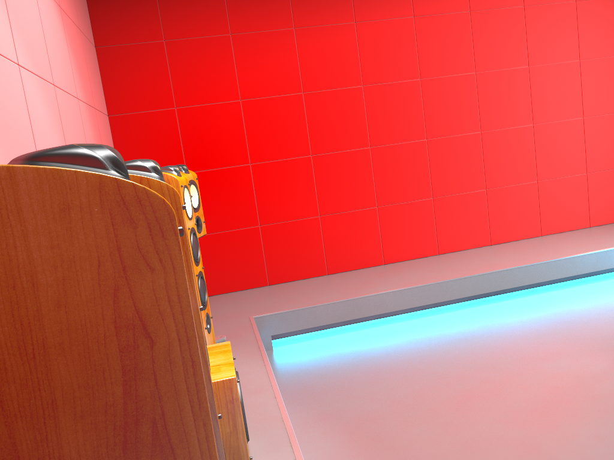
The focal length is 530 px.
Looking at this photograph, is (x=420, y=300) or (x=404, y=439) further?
(x=420, y=300)

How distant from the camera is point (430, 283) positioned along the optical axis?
377 cm

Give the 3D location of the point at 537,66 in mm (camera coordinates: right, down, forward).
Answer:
(1996, -1420, 4604)

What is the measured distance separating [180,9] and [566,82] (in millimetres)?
3323

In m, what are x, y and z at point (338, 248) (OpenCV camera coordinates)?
(0.26, 0.16, 4.44)

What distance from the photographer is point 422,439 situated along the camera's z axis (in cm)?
228

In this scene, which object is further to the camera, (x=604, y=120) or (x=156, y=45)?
(x=604, y=120)

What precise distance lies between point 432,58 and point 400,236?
150 centimetres

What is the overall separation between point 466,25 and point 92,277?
463 cm

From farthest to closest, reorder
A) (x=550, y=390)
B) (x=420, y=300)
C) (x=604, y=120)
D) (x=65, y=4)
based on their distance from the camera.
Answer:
(x=604, y=120) > (x=420, y=300) > (x=65, y=4) > (x=550, y=390)

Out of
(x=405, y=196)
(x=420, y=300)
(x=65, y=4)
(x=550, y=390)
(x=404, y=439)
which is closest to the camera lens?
(x=404, y=439)

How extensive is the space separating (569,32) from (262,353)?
390 centimetres

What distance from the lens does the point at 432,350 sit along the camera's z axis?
3.22 meters

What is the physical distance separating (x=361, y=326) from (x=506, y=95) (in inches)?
94.7

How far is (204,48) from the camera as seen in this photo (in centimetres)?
405

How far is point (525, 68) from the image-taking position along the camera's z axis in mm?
4584

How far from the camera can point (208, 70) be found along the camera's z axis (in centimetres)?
407

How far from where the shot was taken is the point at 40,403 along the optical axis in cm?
41

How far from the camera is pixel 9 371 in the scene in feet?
1.31

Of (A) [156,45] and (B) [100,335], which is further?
(A) [156,45]

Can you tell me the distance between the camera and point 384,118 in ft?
14.4

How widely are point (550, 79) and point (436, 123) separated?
1124 mm

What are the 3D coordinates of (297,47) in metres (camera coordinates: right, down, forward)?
(-0.08, -1.44, 4.19)
